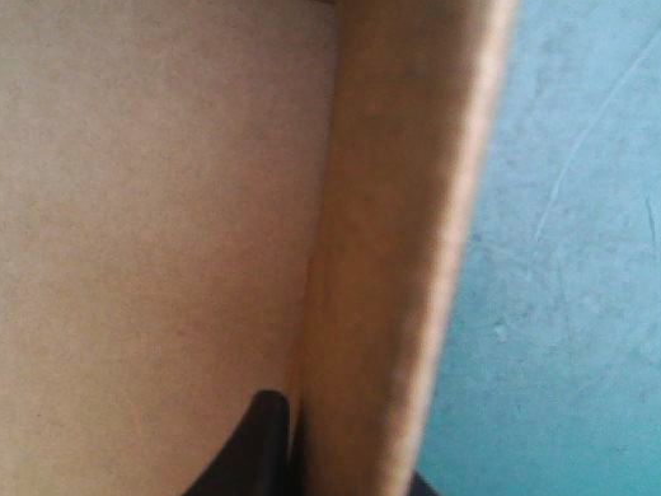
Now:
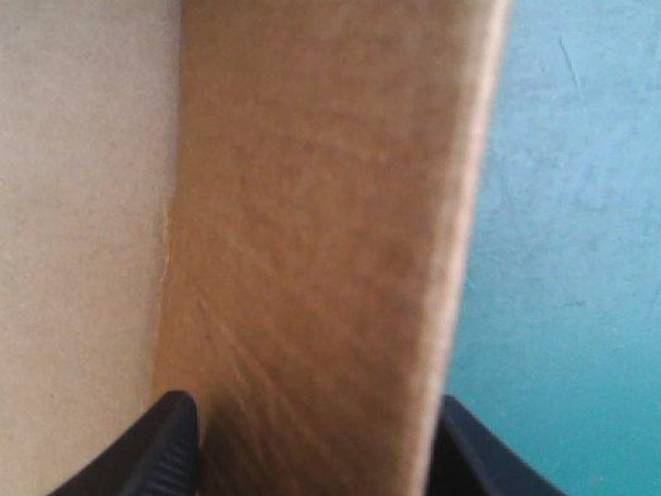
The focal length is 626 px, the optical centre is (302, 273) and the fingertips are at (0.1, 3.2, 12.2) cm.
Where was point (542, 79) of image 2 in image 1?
[623, 233]
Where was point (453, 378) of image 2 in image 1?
out of view
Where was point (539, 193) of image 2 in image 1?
[600, 339]
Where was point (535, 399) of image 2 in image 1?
out of view
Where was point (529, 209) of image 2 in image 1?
[587, 351]
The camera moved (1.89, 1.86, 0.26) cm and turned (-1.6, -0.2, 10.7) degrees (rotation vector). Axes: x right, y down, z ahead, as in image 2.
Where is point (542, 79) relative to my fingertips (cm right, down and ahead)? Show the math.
In image 1: (623, 233)
Lens distortion: small
Without the rotation = (623, 233) rotated by (1.6, 0.2, -10.7) degrees = (612, 156)
Shift in y = 156 - 79 = 77 px
Pixels from centre = 156 - 273 = -117 px
Depth = (focal length * move down - pixels from centre * move ahead) / shift = (626 * 1.86 - (-117) * 0.26) / 77 = (1164.36 - (-30.42)) / 77 = 1194.78 / 77 = 15.5 cm
Right of the camera = (x - centre x) * depth / focal length = (542 - 302) * 15.5 / 626 = 5.9 cm
Down from the camera = (y - centre y) * depth / focal length = (79 - 273) * 15.5 / 626 = -4.8 cm
From the fingertips = (right, down, depth) - fingertips = (5.9, -4.8, 15.5) - (0.1, 3.2, 12.2) = (5.8, -8.0, 3.3) cm
If I closed now, would that point be between the fingertips? no
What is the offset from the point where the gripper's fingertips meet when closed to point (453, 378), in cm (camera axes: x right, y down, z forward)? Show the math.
In image 1: out of view, so can't triangulate
Depth: about 17.6 cm
Right of the camera = (x - centre x) * depth / focal length = (453 - 302) * 17.6 / 626 = 4.2 cm
Down from the camera = (y - centre y) * depth / focal length = (378 - 273) * 17.6 / 626 = 3.0 cm
From the fingertips = (right, down, depth) - fingertips = (4.2, 3.0, 17.6) - (0.1, 3.2, 12.2) = (4.1, -0.2, 5.4) cm
If I closed now, would that point be between the fingertips? no
